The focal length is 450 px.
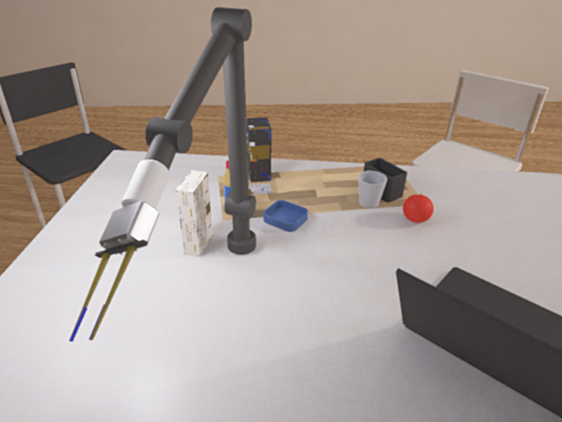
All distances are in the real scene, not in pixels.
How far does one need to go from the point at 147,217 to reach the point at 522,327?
0.717 meters

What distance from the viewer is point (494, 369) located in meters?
0.743

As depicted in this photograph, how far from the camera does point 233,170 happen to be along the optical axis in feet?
3.041

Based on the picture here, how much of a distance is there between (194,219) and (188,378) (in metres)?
0.341

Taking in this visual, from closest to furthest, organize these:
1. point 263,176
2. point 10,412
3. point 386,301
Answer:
point 10,412 < point 386,301 < point 263,176

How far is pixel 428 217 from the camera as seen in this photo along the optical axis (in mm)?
1131

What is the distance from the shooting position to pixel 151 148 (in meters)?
0.676

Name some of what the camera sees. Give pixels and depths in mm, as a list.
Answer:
- laptop (521, 351): 634 mm
- cup (370, 191): 1177 mm
- card (259, 189): 1283 mm
- box (195, 213): 961 mm

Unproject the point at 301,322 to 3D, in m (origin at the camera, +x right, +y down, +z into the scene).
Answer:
(0.040, 0.215, 0.870)

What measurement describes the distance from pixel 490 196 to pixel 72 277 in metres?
1.105

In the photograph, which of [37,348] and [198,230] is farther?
[198,230]

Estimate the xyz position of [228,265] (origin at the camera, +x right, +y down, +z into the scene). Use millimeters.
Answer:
(-118, 121, 1006)

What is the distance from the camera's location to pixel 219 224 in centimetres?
113.6

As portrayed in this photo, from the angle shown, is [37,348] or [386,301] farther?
[386,301]

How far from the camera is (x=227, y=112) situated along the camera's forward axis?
858mm

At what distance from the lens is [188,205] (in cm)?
95.3

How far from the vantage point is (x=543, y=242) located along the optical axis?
1.103m

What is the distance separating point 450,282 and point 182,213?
1.945ft
